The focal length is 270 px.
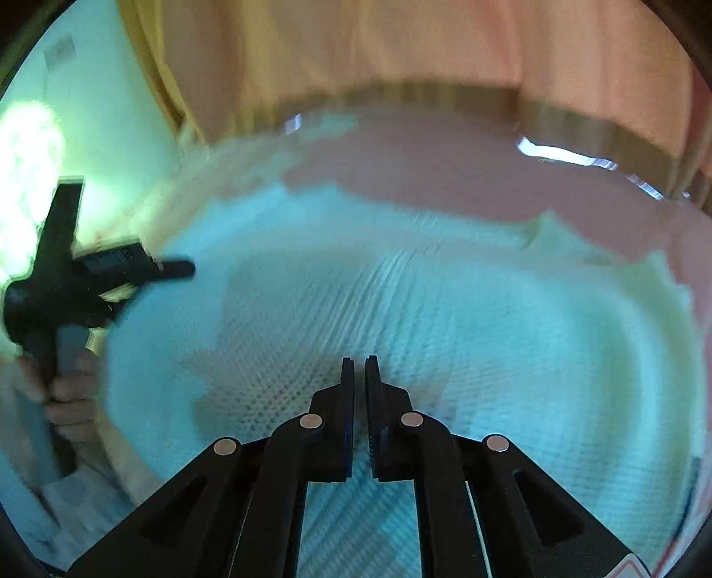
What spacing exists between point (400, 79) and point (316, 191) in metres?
0.255

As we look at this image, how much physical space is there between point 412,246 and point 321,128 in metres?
0.347

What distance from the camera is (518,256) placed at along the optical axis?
16.7 cm

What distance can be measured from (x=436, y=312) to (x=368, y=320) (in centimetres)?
3.8

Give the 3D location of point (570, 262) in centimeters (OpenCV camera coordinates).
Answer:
(16.0, -2.3, 15.3)

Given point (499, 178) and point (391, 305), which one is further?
point (499, 178)

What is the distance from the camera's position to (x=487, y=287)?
0.503 ft

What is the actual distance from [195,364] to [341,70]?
0.445 m

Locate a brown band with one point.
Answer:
(445, 96)

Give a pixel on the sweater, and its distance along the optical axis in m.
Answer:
(445, 320), 0.144 m

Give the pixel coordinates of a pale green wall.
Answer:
[111,111]

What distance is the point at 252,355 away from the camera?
149mm

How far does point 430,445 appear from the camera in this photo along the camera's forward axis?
2.60 inches

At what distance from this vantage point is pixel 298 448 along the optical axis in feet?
0.216

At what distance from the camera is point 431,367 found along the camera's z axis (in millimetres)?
128

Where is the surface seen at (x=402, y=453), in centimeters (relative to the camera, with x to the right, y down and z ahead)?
(1.5, 4.8, 7.1)

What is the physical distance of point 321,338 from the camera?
15.0 cm

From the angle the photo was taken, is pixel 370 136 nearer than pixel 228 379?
No

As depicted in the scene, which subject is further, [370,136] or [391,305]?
[370,136]

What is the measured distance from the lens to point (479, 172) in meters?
0.245
